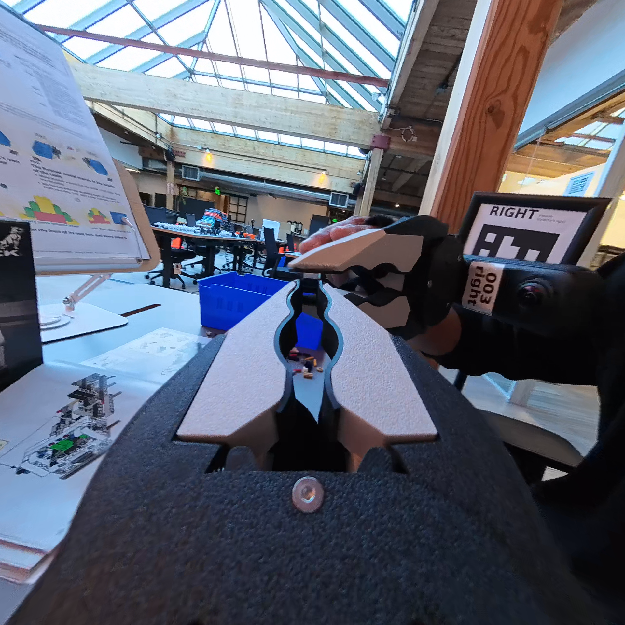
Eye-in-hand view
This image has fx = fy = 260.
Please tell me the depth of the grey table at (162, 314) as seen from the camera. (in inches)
24.0 inches
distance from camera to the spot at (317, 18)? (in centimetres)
487.1 centimetres
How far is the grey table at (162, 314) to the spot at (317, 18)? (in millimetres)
6946 millimetres
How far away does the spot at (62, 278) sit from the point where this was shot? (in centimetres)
303.6 centimetres
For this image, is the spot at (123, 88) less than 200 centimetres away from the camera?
No
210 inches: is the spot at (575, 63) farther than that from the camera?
No
